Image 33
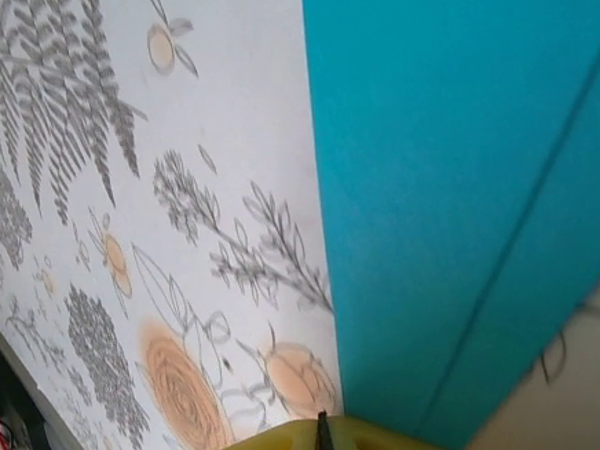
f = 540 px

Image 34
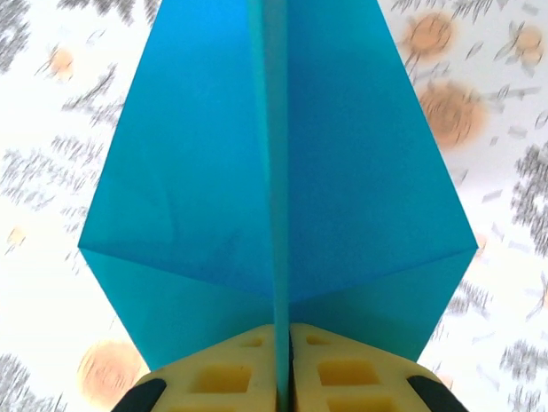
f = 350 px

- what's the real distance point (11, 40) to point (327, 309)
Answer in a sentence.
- The distance is about 21.0 cm.
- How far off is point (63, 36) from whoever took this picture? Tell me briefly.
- Estimated at 17.9 cm.
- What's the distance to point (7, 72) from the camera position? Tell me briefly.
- About 18.2 cm.
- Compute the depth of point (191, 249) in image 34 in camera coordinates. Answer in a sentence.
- It's about 9.4 cm away.
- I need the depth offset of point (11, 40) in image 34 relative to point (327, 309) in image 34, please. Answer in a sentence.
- It's 9.2 cm deeper.
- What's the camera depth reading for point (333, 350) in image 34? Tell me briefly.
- Depth: 7.3 cm.
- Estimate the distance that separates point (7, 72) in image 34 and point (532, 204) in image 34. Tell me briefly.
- Best guess: 27.1 cm.
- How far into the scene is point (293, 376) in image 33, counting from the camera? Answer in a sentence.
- The depth is 9.9 cm.
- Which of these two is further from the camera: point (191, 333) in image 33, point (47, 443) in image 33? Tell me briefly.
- Point (47, 443) in image 33, by depth.
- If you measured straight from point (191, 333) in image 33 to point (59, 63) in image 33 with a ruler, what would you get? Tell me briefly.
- Straight line: 7.4 cm.
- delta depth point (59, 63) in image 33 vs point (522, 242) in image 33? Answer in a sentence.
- Point (59, 63) in image 33 is farther by 7.8 cm.
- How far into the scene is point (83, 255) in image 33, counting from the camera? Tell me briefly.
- 16.8 cm or so.
